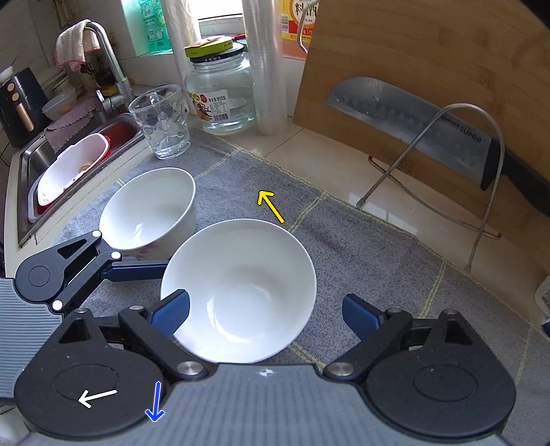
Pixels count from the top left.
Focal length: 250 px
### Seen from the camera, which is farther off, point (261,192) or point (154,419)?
point (261,192)

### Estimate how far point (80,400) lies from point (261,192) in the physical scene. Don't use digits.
twenty-seven centimetres

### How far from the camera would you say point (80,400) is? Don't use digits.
four centimetres

